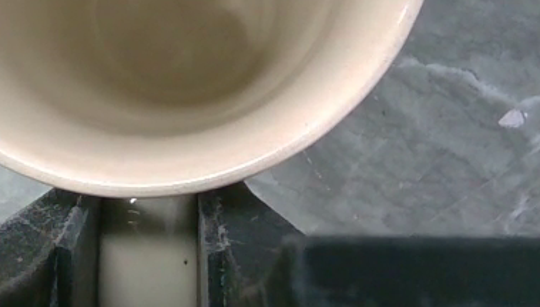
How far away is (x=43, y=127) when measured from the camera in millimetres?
105

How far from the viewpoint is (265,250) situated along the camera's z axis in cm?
8.4

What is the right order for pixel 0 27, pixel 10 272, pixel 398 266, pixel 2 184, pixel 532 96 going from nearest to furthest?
1. pixel 398 266
2. pixel 10 272
3. pixel 0 27
4. pixel 2 184
5. pixel 532 96

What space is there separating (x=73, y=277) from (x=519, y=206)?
8.91 inches

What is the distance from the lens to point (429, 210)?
0.272 m

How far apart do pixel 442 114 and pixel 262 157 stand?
193mm

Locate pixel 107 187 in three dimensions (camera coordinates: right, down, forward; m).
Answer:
(-0.025, 0.005, 0.093)

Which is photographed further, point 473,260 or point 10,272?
point 10,272

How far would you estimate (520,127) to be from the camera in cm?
27.5

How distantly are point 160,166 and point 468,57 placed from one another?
205 millimetres

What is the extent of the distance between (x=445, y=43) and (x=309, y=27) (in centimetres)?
14.0

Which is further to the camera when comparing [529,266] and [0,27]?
[0,27]

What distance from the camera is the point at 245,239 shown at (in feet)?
0.293

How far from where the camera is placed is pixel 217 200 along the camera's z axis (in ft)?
0.347

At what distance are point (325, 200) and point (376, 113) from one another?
0.042 m

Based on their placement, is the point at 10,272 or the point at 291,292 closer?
the point at 291,292

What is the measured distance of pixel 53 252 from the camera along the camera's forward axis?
0.082m

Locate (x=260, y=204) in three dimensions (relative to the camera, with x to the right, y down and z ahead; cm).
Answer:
(-0.2, 0.8, 10.4)

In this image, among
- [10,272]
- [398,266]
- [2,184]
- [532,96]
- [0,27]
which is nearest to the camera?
[398,266]

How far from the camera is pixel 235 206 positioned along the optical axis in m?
0.102

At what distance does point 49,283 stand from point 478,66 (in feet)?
0.760

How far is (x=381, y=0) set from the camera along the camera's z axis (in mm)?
102

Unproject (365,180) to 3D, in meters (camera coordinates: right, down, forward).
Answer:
(0.039, 0.011, 0.269)
